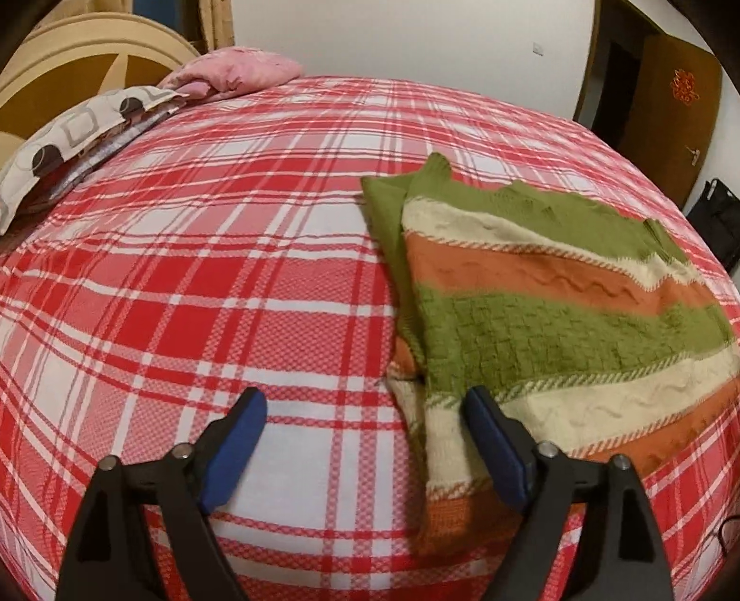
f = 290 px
<question>Which of the surface at (x=353, y=154) and the surface at (x=421, y=375) is the camera farther from?</question>
<answer>the surface at (x=353, y=154)</answer>
<question>How far is the surface at (x=599, y=211) from me, looking through this camera, in cm?</question>
<answer>roughly 26.1 cm</answer>
<question>how far is it the surface at (x=551, y=138) to the surface at (x=421, y=375)
(Unit: cm)</question>
<answer>roughly 72.4 cm</answer>
<question>Tell me how far into the scene the surface at (x=197, y=147) sits, measured from the camera. (Unit: cm)</question>
<answer>roughly 32.0 cm</answer>
